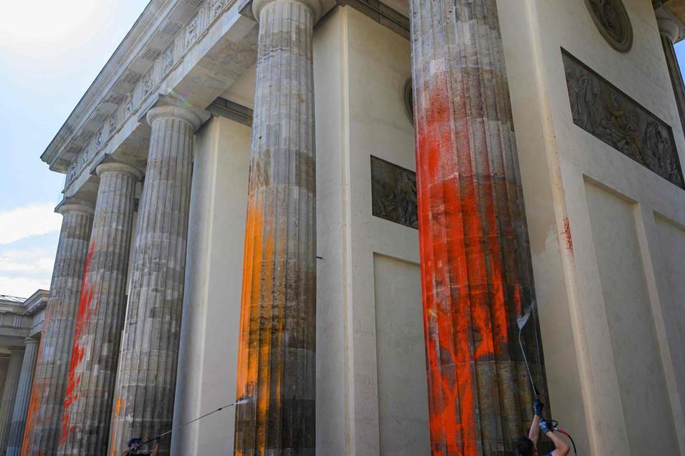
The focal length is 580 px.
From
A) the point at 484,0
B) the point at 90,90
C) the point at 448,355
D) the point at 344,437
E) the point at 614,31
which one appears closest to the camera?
the point at 448,355

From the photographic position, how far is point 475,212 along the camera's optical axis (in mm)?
6663

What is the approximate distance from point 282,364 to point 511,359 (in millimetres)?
4398

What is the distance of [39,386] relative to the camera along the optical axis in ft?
62.9

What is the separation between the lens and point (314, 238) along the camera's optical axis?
10625mm

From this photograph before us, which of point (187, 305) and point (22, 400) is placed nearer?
point (187, 305)

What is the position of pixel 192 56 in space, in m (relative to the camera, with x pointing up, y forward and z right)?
(4.53, 15.41, -3.96)

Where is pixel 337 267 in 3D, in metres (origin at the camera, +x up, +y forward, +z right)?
(-0.74, 10.94, -0.09)

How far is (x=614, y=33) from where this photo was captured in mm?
11671

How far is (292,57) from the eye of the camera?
38.1ft

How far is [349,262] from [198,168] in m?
7.96

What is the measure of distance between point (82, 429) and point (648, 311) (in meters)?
14.1

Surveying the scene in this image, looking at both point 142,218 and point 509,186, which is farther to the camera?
point 142,218

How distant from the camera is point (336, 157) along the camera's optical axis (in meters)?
11.7

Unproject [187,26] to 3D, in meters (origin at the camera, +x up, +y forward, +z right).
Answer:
(5.64, 16.34, -4.33)

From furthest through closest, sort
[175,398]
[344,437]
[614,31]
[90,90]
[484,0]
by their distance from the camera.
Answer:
1. [90,90]
2. [175,398]
3. [614,31]
4. [344,437]
5. [484,0]

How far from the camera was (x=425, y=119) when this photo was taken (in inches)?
295

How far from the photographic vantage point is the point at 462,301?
6393 millimetres

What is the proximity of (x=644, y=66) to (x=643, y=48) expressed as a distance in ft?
1.89

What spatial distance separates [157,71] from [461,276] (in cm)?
1395

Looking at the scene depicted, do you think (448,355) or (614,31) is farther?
(614,31)

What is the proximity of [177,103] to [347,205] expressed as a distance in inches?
292

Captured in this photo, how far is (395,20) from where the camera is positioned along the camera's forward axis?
13.8m
